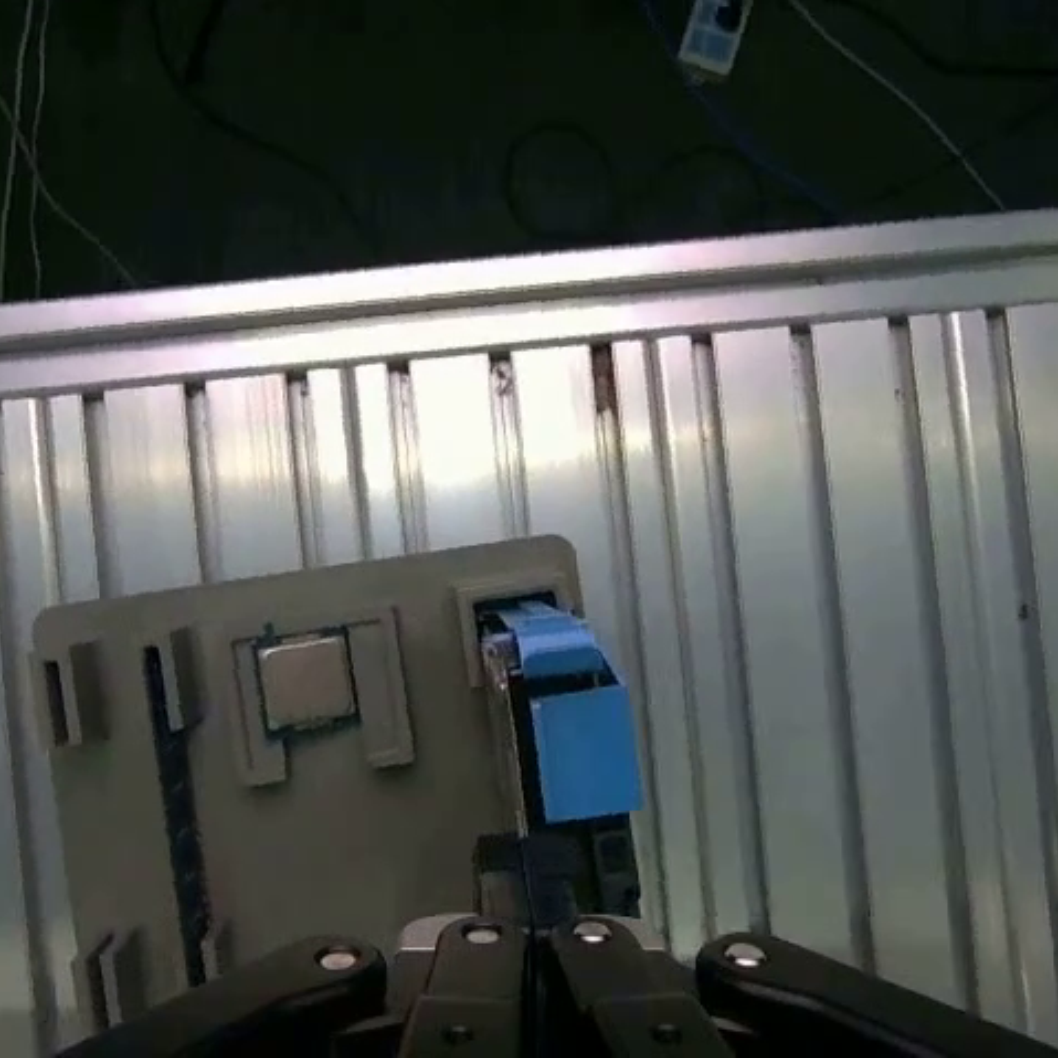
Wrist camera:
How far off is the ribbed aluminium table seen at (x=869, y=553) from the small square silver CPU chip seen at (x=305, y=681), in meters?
roughly 0.225 m
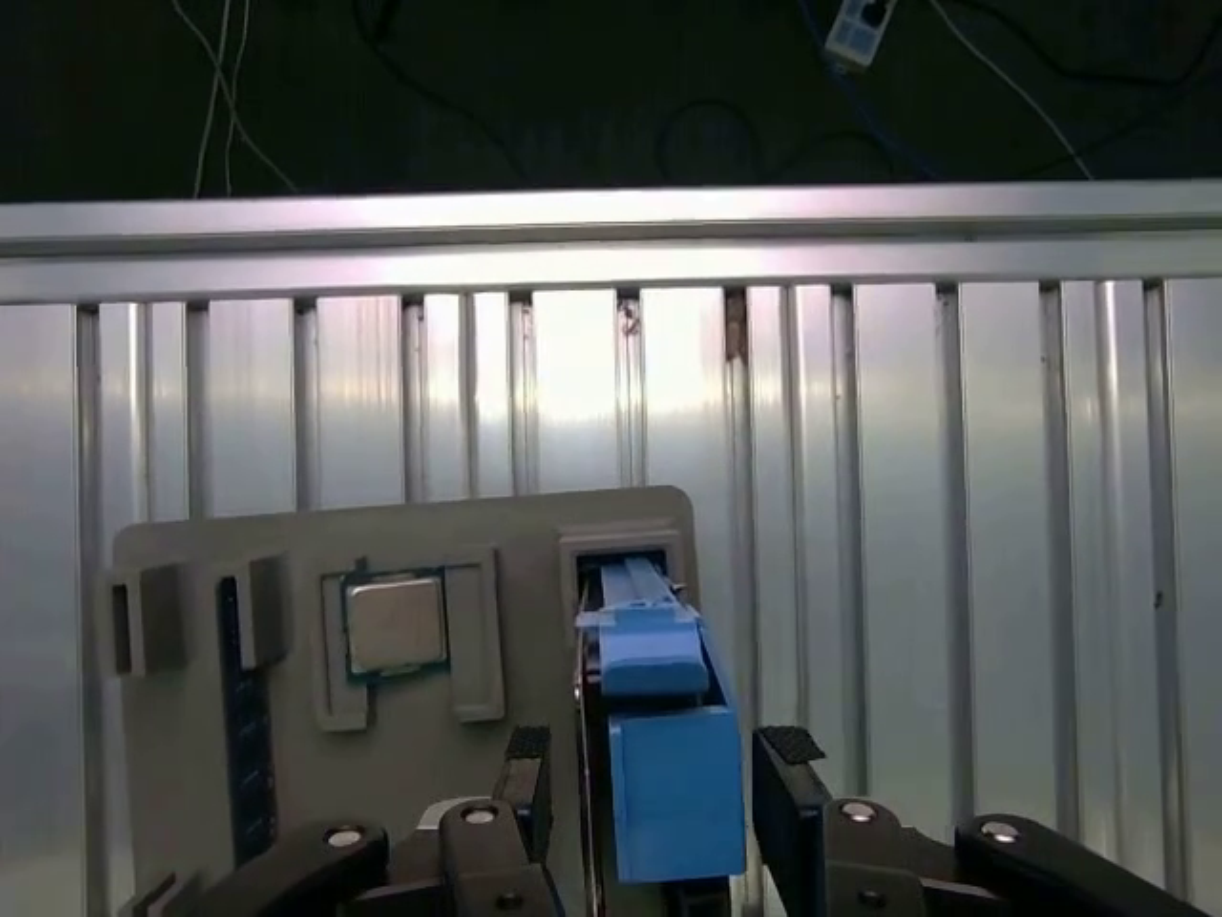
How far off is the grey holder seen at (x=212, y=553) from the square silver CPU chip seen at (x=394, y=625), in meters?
roughly 0.071 m
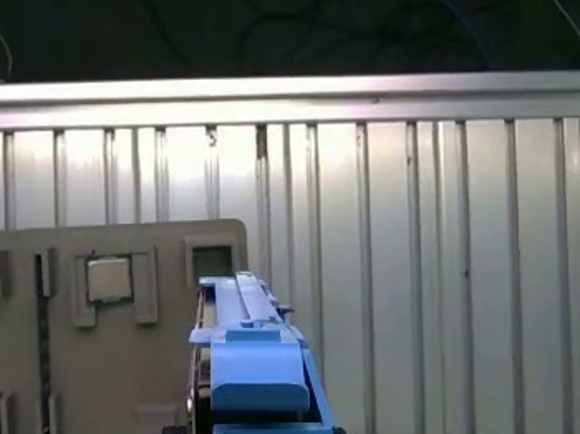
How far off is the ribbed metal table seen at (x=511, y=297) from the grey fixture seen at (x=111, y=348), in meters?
roughly 0.320 m
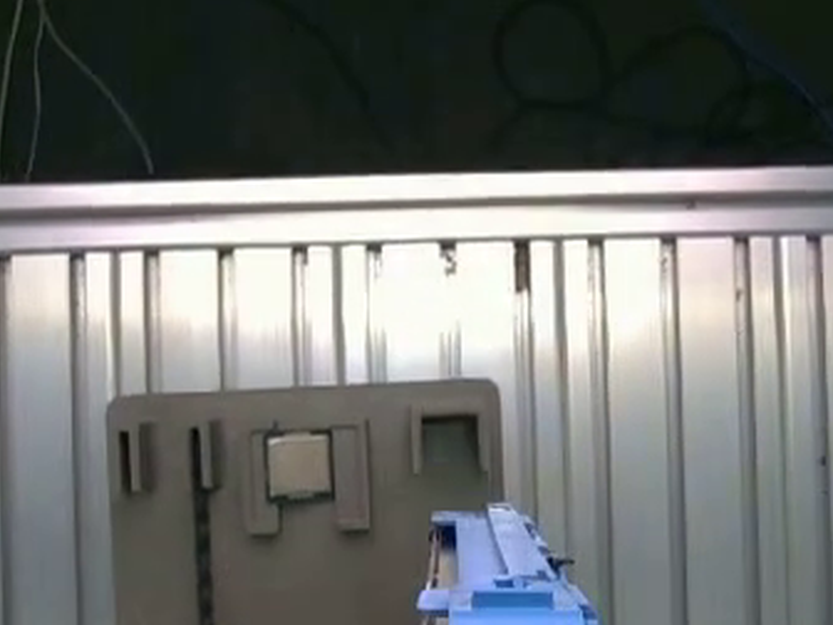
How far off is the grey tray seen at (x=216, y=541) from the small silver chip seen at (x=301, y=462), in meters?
roughly 0.062 m
